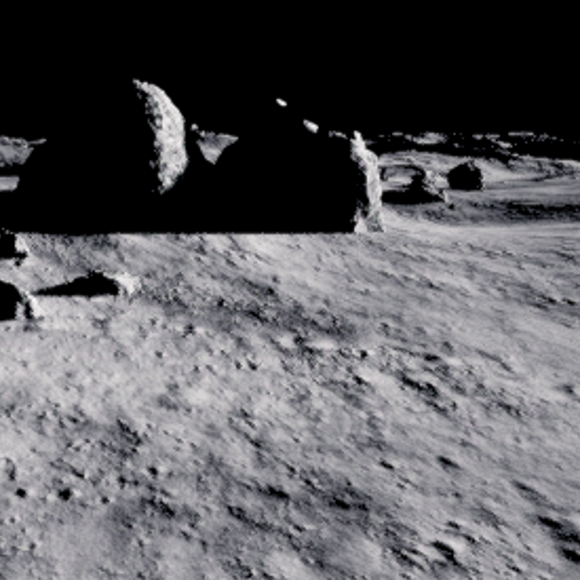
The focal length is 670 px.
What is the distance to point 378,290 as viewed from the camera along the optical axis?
3103cm

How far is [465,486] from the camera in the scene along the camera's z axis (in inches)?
533

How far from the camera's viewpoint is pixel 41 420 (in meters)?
16.4

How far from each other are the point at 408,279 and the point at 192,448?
65.3 feet

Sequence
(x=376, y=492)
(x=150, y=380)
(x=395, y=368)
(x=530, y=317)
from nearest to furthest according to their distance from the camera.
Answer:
1. (x=376, y=492)
2. (x=150, y=380)
3. (x=395, y=368)
4. (x=530, y=317)

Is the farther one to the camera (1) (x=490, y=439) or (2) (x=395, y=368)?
(2) (x=395, y=368)

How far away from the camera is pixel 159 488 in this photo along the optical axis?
13.5 meters

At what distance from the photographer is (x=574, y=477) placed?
45.1 ft

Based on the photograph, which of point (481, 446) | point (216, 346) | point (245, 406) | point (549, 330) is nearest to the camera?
point (481, 446)

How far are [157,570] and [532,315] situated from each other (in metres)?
21.0

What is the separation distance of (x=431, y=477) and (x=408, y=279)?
19903 mm

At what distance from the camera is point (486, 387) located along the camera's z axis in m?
19.7

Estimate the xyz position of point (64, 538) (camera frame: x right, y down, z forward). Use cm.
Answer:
(-378, 426, 1167)

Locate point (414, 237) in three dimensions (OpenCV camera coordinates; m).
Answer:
(8.38, -3.30, 45.52)

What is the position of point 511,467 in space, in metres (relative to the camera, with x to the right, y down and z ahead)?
(5.04, 3.98, 14.41)

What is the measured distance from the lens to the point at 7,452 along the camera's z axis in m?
14.8

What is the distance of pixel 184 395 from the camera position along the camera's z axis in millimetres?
18411

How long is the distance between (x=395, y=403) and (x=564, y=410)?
4753 mm

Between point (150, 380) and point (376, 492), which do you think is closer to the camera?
point (376, 492)

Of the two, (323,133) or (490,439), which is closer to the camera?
(490,439)

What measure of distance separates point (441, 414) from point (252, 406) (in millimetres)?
5038

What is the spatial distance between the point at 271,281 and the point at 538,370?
13876 millimetres

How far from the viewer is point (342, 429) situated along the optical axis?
16543mm
